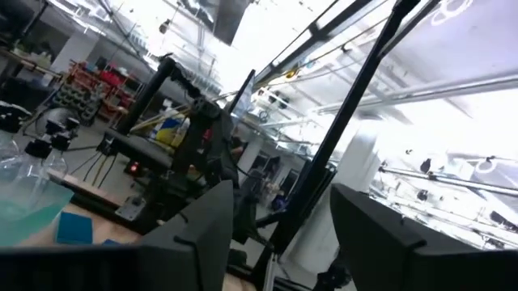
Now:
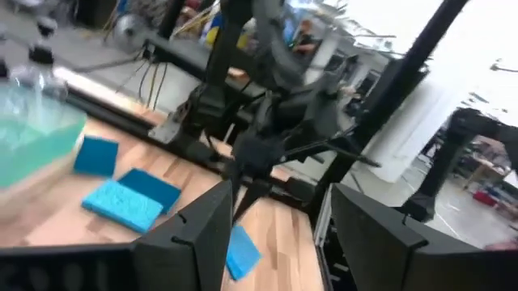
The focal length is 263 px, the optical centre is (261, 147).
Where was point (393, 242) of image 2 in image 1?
on the gripper
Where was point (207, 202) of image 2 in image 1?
on the gripper
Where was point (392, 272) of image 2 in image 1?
on the gripper
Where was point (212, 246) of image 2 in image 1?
on the gripper
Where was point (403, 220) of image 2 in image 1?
on the gripper
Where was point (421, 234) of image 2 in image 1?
on the gripper
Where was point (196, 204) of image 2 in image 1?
on the gripper
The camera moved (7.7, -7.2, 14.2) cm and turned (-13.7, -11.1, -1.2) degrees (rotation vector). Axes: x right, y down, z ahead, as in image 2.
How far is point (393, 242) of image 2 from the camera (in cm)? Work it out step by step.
In image 1: it moves with the camera, so can't triangulate
Depth: about 6.4 cm
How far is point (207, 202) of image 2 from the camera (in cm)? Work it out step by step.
In image 1: it moves with the camera, so can't triangulate
Depth: about 8.3 cm
